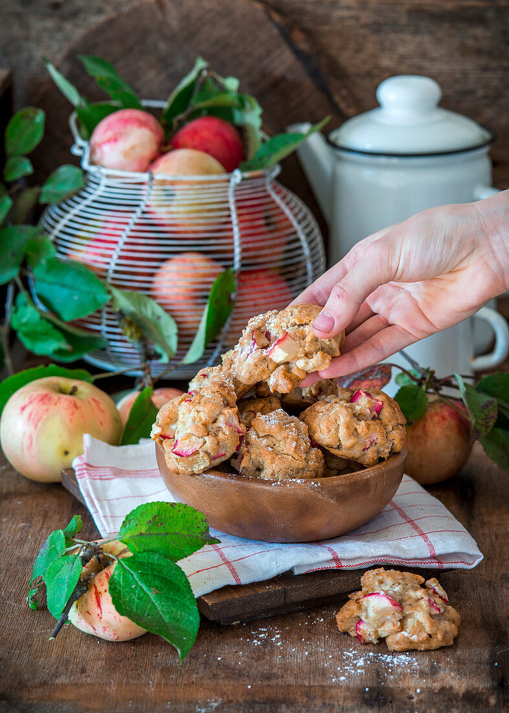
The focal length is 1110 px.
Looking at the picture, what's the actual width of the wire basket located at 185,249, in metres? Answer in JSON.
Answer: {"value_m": 0.230}
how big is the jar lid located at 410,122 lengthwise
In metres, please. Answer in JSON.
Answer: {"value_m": 0.131}
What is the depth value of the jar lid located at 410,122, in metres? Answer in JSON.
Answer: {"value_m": 0.930}
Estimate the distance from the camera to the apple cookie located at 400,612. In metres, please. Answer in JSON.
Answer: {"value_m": 0.621}
